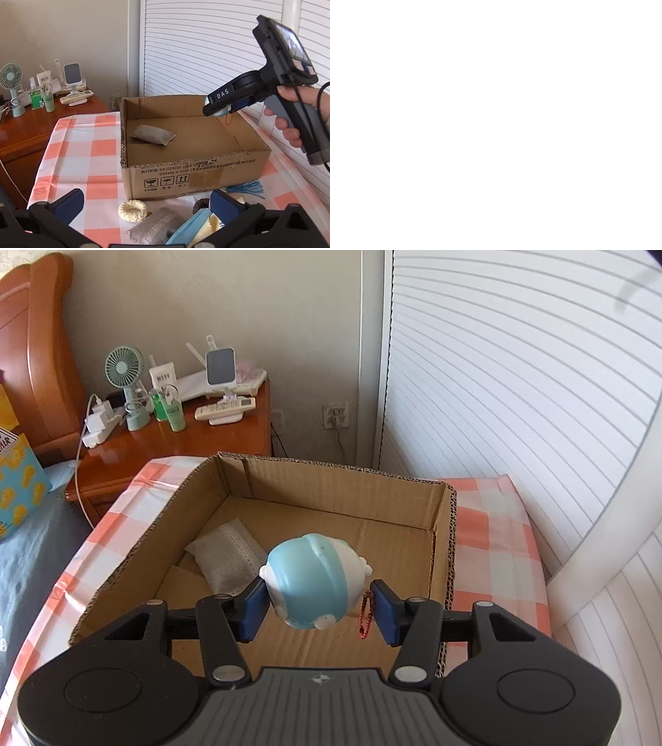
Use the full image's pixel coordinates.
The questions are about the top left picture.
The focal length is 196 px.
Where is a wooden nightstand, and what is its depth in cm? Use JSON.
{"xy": [25, 135], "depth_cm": 54.6}
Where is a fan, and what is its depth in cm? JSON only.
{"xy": [11, 78], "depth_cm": 58.4}
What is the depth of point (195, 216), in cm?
24.2
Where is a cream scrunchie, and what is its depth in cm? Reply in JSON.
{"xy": [133, 210], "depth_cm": 27.7}
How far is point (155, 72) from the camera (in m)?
0.953
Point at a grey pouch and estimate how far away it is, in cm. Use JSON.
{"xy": [152, 134], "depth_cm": 39.8}
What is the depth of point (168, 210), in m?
0.286
